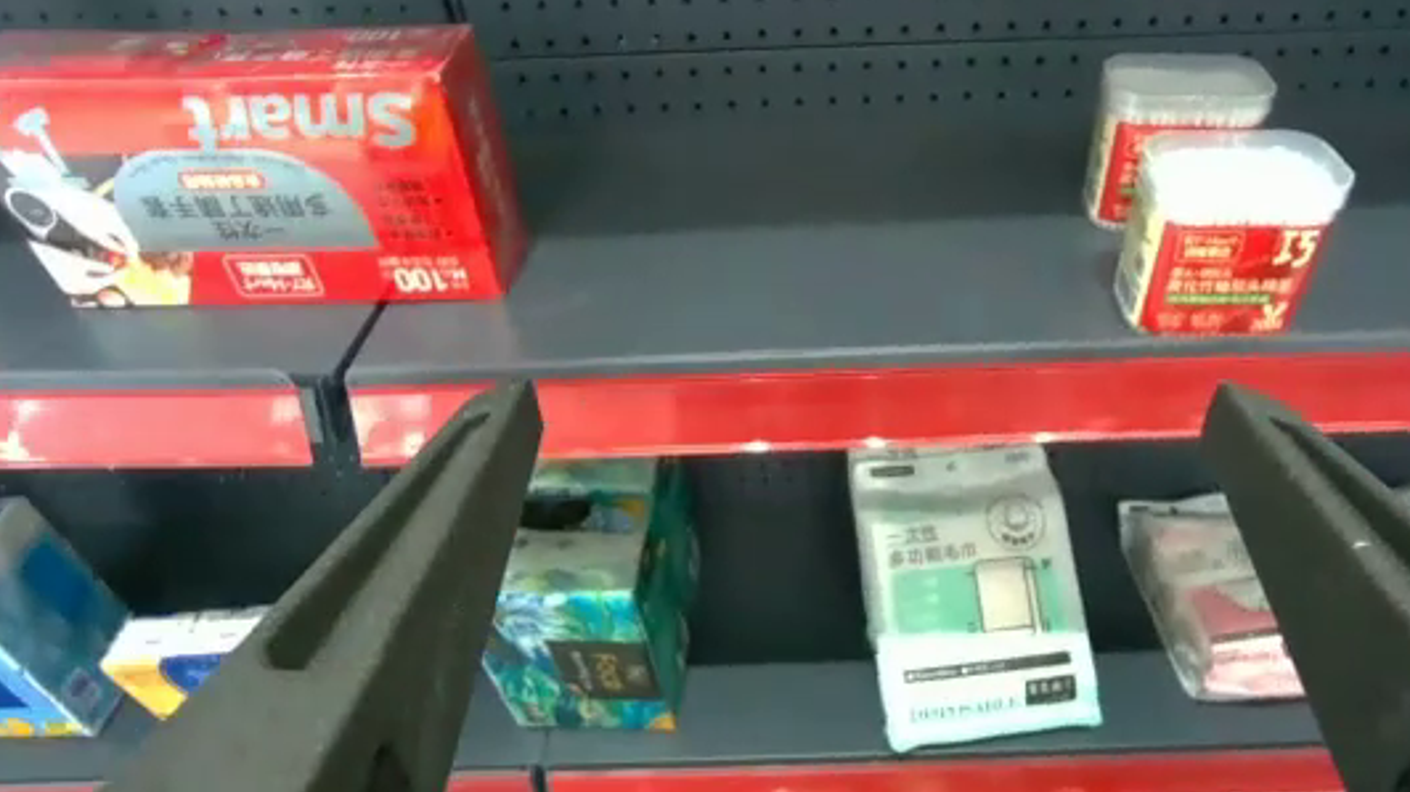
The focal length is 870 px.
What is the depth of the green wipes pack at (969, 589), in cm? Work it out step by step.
Real size ~ 17.6 cm
Edges: (866, 604), (1074, 575)
Apparent size = sqrt((1074 - 866)**2 + (604 - 575)**2) = 210 px
Distance = focal length * real size / apparent size = 870 * 17.6 / 210 = 72.9 cm
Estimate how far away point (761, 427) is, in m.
0.421
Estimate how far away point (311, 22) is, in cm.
59.1
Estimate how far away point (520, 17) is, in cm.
58.3
